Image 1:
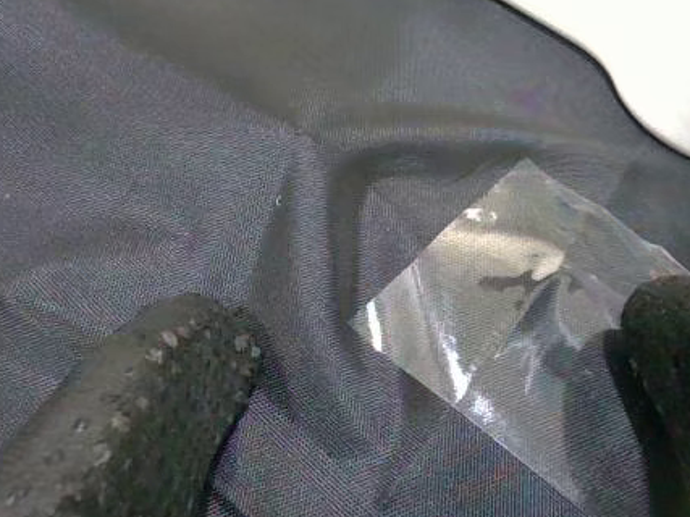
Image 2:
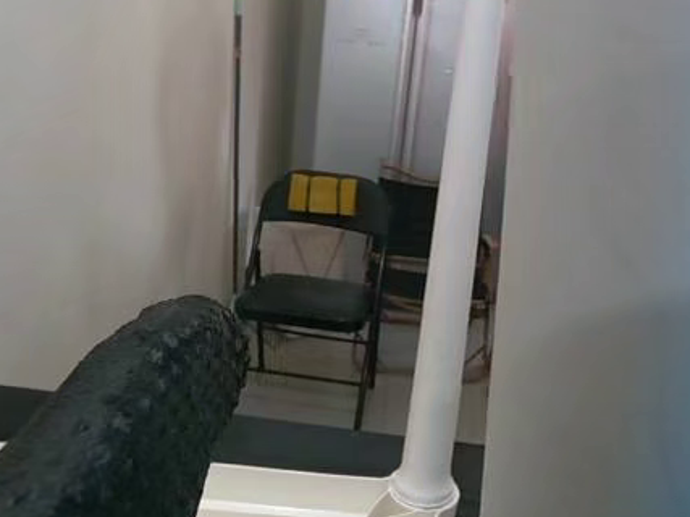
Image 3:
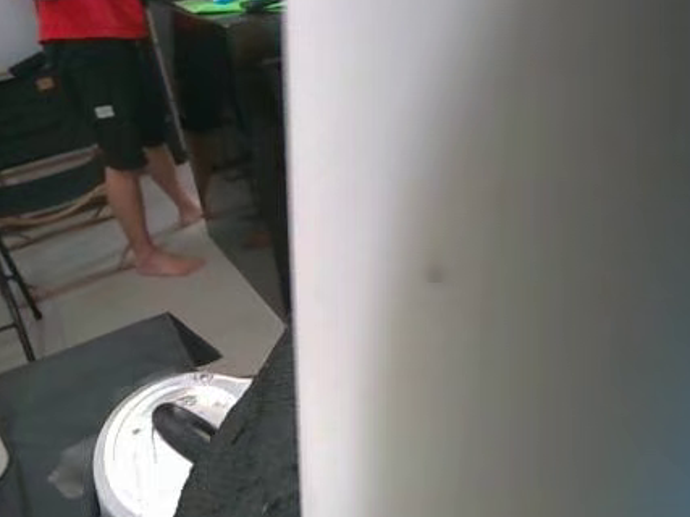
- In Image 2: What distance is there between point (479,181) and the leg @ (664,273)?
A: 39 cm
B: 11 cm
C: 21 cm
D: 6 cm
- A: 39 cm
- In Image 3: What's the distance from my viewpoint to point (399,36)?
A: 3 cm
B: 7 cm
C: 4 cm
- C: 4 cm
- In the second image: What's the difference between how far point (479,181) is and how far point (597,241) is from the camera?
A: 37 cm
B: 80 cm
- A: 37 cm
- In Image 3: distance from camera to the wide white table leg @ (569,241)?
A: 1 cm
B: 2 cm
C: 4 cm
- C: 4 cm
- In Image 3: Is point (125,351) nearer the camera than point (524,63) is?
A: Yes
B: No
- B: No
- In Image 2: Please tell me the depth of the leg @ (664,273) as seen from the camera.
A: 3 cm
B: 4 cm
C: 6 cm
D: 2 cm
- C: 6 cm
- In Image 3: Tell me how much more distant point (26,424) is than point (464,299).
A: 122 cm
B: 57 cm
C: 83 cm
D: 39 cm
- B: 57 cm
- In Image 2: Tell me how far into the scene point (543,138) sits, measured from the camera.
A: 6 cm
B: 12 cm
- A: 6 cm
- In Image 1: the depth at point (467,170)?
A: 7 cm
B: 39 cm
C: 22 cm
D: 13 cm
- D: 13 cm
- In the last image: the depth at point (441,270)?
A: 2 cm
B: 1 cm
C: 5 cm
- C: 5 cm
